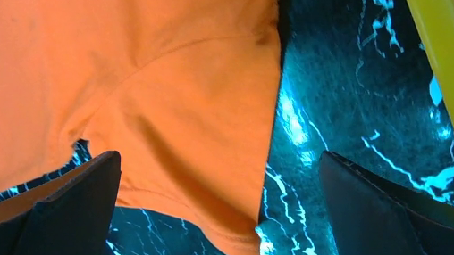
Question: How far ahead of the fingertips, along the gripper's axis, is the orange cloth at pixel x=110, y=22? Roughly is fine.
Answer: 12 cm.

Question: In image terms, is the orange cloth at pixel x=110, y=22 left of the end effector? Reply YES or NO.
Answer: YES.

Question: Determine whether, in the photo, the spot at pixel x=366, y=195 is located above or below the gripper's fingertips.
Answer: Below.

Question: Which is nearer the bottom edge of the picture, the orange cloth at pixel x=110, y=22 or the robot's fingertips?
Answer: The robot's fingertips.

